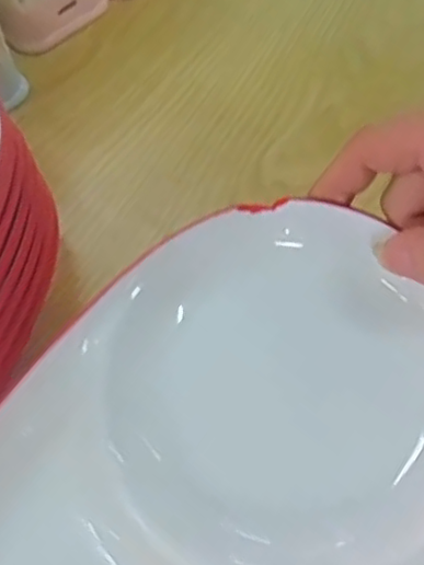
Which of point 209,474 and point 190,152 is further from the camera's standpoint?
point 190,152

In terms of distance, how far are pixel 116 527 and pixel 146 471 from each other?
2.1 centimetres

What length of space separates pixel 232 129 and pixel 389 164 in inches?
7.00

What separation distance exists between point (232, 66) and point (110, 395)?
10.28 inches

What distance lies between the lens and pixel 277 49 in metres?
0.464

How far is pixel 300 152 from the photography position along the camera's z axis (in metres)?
0.414

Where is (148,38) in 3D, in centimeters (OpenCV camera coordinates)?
(-4.4, -16.7, 46.8)

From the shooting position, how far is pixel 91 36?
18.50 inches

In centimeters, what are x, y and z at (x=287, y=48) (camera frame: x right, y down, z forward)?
(5.2, -15.9, 46.4)

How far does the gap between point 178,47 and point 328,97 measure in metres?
0.109

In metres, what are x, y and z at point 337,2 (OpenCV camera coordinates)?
(0.091, -0.201, 0.485)

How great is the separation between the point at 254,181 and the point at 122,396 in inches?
7.04

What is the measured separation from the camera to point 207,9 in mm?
479

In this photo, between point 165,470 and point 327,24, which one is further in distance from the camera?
point 327,24

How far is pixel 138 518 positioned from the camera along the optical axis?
280mm

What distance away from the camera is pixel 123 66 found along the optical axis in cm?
45.5

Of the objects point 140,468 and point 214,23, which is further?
point 214,23

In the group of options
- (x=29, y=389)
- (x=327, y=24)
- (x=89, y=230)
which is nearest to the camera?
(x=29, y=389)

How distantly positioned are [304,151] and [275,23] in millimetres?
121

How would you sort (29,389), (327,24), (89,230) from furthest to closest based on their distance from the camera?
(327,24)
(89,230)
(29,389)

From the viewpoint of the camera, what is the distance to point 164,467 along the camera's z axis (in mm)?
283

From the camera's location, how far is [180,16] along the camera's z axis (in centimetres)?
47.9

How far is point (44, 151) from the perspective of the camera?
1.433ft
